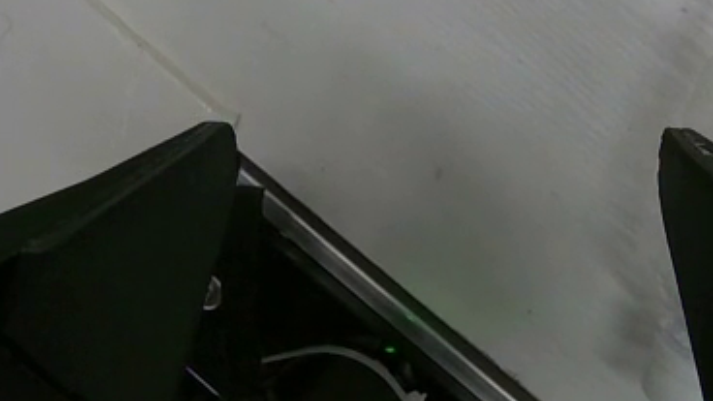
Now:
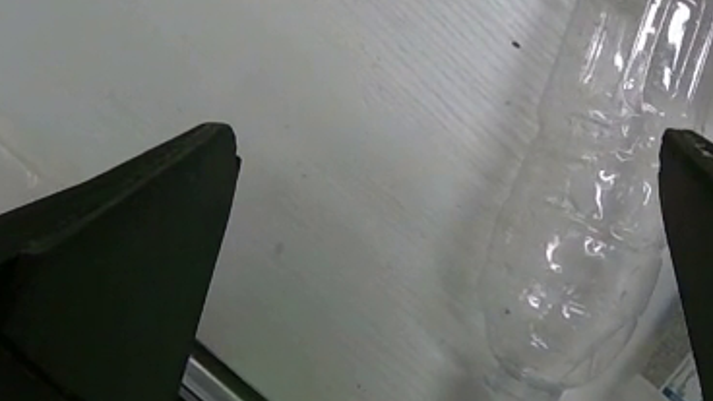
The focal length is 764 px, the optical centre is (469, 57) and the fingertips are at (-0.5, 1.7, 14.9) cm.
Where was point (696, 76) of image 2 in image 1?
out of view
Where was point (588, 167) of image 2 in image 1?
out of view
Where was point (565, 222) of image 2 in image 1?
out of view
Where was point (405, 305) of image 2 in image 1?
[574, 231]
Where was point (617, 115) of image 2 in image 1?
out of view
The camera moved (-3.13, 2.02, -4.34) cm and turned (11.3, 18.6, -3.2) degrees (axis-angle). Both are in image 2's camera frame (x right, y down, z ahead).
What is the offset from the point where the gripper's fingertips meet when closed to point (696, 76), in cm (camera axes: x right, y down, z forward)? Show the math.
Match in image 1: out of view, so can't triangulate
Depth by eye ≈ 28.4 cm
Right of the camera = (x − centre x) × depth ÷ focal length = (696 − 469) × 28.4 ÷ 764 = 8.4 cm
Down from the camera = (y − centre y) × depth ÷ focal length = (76 − 57) × 28.4 ÷ 764 = 0.7 cm
Offset = (right, down, depth) − fingertips = (8.4, 0.7, 28.4) − (-0.5, 1.7, 14.9) = (8.9, -1.0, 13.5) cm
Would closing now pinch that exact spot? no
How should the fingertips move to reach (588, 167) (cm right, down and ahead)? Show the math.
Match in image 1: out of view, so can't triangulate
Depth by eye ≈ 28.8 cm
Right of the camera = (x − centre x) × depth ÷ focal length = (588 − 469) × 28.8 ÷ 764 = 4.5 cm
Down from the camera = (y − centre y) × depth ÷ focal length = (167 − 57) × 28.8 ÷ 764 = 4.1 cm
Offset = (right, down, depth) − fingertips = (4.5, 4.1, 28.8) − (-0.5, 1.7, 14.9) = (5.0, 2.4, 13.9) cm
Would closing now pinch that exact spot? no
